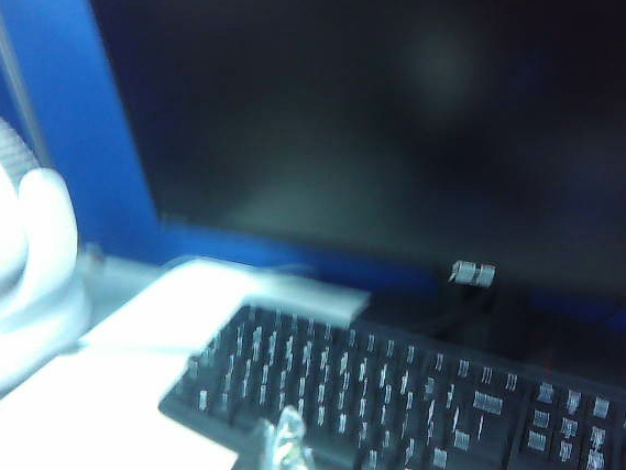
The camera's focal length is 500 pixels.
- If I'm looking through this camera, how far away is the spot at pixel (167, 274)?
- 66.6 cm
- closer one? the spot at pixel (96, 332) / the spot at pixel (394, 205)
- the spot at pixel (394, 205)
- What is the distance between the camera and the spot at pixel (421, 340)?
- 44.8 cm
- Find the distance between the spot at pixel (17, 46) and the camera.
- 70.2 cm
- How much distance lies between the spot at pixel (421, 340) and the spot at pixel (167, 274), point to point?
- 36.5 cm
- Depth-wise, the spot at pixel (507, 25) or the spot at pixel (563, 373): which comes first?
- the spot at pixel (507, 25)
